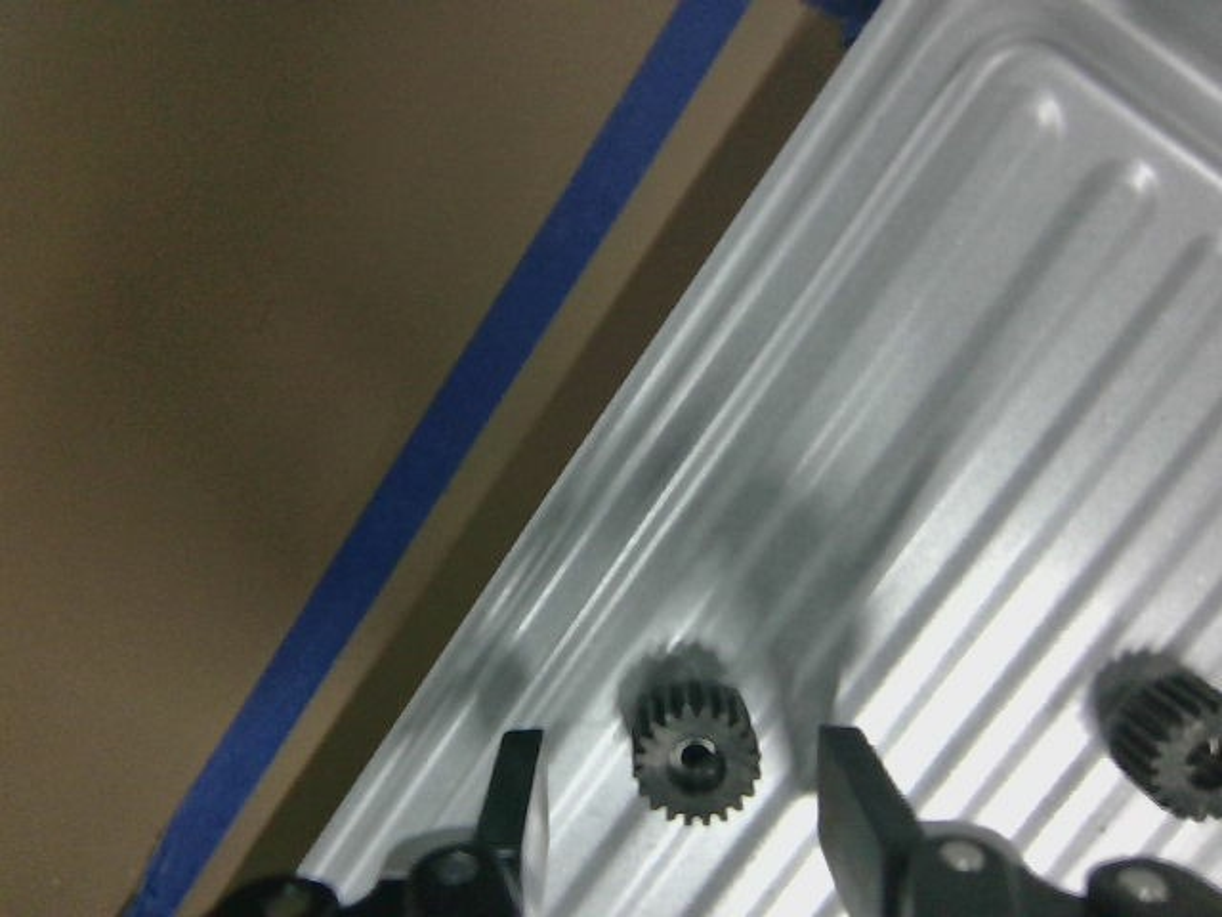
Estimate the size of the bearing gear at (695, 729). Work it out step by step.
Physical size ≈ 2.2 cm
Endpoints: (695, 681), (695, 818)
Size in pixels = 818 - 681 = 137 px
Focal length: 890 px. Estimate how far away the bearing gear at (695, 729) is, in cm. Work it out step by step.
Depth = focal length × physical size / size in pixels = 890 × 2.2 / 137 = 14.3 cm
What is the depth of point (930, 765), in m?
0.16
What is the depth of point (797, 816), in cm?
15.9
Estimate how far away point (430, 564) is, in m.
0.16
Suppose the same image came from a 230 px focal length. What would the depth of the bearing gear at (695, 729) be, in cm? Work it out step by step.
Depth = focal length × physical size / size in pixels = 230 × 2.2 / 137 = 3.7 cm
